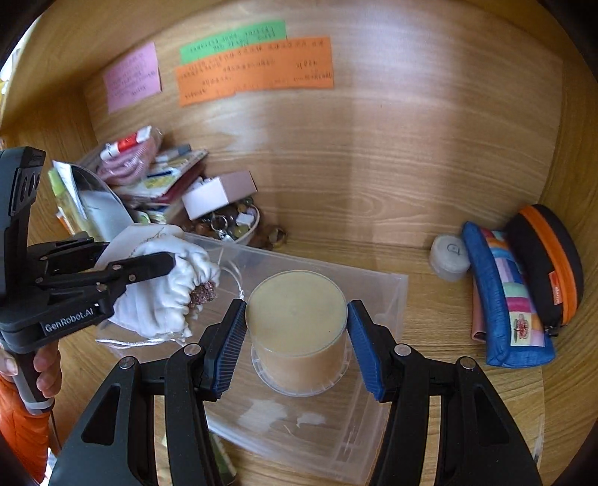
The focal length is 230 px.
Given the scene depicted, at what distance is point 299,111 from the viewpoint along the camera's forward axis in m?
0.233

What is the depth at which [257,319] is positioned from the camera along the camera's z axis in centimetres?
11.0

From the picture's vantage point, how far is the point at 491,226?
9.63 inches

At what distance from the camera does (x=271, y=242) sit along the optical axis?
0.327m

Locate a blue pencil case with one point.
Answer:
(504, 295)

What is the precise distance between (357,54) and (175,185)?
258 millimetres

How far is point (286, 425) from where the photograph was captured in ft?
0.524

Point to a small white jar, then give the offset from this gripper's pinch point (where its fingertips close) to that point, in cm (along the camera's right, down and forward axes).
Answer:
(448, 254), offset (20.0, -2.7, 12.8)

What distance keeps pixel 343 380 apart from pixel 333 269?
4.20 inches

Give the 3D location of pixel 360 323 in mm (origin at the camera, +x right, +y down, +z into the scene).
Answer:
(28, 33, 94)

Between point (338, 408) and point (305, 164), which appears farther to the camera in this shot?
point (305, 164)

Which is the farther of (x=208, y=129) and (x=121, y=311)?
(x=208, y=129)

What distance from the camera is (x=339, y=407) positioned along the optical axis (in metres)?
0.168

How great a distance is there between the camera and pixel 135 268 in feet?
0.419

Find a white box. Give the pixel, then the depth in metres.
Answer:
[216,194], 0.251 metres

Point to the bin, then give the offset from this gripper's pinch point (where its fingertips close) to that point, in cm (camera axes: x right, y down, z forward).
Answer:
[388, 299], offset (8.5, 1.1, 6.8)

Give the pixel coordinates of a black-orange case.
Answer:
(549, 262)

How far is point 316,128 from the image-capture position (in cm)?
24.3

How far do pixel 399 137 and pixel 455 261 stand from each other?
0.172 meters

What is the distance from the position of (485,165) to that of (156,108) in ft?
1.520

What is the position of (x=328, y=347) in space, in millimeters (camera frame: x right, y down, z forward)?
(15, 44, 95)

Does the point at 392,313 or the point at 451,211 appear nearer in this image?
the point at 392,313
